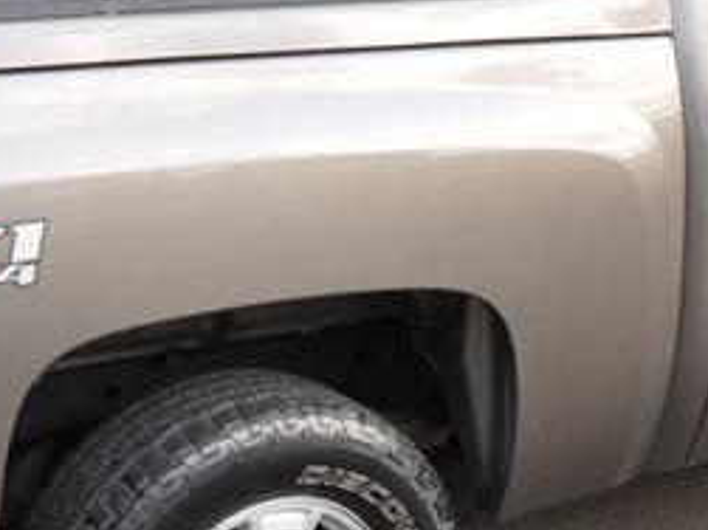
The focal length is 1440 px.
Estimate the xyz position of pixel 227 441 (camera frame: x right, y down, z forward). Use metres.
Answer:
(-0.20, 0.28, 2.31)

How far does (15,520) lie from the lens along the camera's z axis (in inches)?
98.5

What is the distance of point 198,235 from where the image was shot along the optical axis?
2245 millimetres

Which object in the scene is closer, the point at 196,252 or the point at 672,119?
the point at 196,252

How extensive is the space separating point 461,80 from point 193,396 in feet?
2.39

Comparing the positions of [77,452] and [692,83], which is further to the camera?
[692,83]

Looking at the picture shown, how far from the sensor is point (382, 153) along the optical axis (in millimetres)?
2415

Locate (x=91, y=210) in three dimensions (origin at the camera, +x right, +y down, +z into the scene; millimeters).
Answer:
(-394, -82, 2145)

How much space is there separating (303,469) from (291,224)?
1.33 ft

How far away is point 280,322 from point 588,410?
2.12ft

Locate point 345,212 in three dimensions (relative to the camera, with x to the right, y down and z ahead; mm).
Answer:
(-15, -86, 2383)

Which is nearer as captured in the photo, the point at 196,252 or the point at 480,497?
the point at 196,252

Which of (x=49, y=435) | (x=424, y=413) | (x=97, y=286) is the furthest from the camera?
(x=424, y=413)

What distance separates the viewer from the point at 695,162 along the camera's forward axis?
9.28 ft

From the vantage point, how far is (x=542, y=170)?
260cm

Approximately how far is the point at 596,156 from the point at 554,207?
5.1 inches

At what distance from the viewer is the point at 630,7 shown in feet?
9.10

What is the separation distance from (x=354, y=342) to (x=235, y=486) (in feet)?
2.27

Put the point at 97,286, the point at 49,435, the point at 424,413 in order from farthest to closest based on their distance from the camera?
the point at 424,413
the point at 49,435
the point at 97,286

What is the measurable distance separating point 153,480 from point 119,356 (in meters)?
0.28

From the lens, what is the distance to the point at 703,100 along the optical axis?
2828 mm

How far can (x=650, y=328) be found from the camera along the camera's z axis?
112 inches

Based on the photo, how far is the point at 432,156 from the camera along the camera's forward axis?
2469 mm
